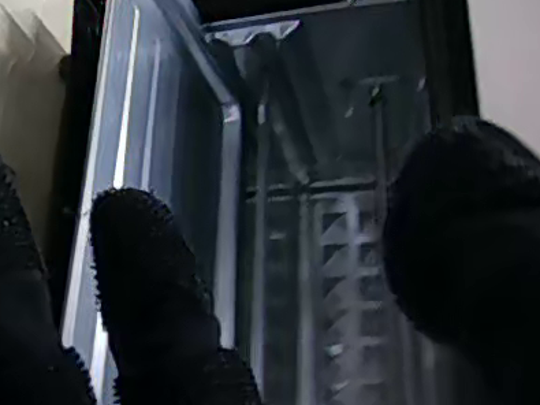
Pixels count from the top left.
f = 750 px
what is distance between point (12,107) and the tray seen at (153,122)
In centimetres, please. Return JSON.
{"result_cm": 7.1}

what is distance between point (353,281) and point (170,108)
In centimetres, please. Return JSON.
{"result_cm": 18.3}

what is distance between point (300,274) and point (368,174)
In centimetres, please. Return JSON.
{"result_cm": 7.0}

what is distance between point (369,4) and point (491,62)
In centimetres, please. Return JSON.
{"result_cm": 33.2}

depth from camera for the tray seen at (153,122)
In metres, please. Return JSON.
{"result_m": 0.292}

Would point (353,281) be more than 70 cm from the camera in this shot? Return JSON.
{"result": false}

